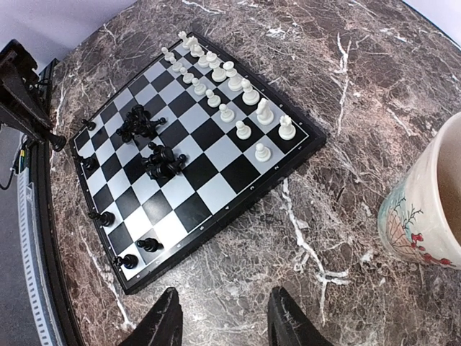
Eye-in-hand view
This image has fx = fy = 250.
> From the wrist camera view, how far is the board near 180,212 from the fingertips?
The board is 17.2 centimetres away.
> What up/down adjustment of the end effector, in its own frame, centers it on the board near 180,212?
You'd move 6.2 centimetres down.
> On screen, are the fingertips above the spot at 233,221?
No.
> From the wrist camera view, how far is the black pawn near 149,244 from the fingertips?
The black pawn near 149,244 is 17.7 centimetres away.
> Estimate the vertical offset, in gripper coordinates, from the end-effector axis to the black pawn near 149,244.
You'd move 8.9 centimetres down.
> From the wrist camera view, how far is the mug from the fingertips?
The mug is 11.3 centimetres away.
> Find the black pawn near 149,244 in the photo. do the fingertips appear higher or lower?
In the photo, the fingertips appear lower than the black pawn near 149,244.
